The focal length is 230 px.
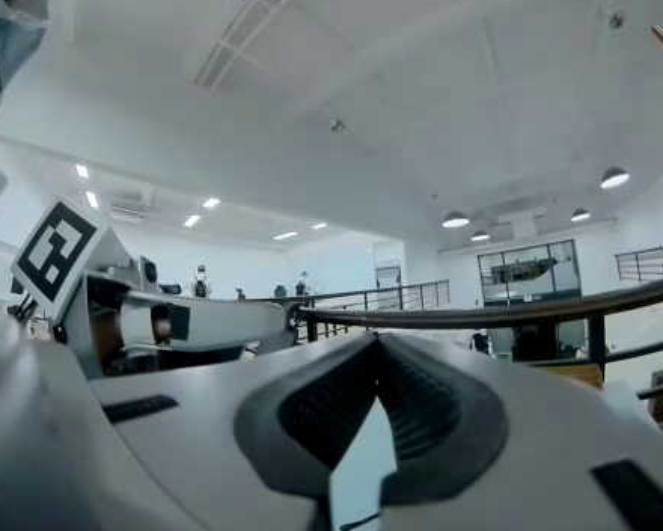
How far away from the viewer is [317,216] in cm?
364.9

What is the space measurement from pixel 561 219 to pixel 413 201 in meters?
4.189

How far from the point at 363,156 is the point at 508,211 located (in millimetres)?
4472

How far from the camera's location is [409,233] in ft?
17.236

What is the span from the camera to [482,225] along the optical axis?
5.485 metres

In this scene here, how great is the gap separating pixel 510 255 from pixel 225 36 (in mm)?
7435

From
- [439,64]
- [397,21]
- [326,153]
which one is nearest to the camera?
[397,21]

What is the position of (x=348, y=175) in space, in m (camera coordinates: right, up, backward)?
(0.275, 1.597, -3.854)

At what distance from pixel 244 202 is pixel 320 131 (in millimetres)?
1668

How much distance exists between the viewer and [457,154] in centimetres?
352.1

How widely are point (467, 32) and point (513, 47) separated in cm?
63.1

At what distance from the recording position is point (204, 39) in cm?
150.6

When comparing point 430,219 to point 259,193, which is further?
point 430,219

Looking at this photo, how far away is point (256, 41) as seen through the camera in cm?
171.0

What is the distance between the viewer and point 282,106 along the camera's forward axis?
2724 millimetres

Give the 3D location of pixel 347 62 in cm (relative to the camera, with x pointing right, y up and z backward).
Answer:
(7.0, 229.7, -197.9)

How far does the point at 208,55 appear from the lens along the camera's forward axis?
5.528 feet

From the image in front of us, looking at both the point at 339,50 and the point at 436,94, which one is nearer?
the point at 339,50

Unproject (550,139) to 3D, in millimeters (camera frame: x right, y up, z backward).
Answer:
(3924, 2158, -2475)

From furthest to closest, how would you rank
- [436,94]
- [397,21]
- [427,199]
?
[427,199] → [436,94] → [397,21]

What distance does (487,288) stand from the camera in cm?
551.7

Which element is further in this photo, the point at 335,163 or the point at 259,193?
the point at 335,163

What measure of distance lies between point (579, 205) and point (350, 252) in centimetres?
642.1
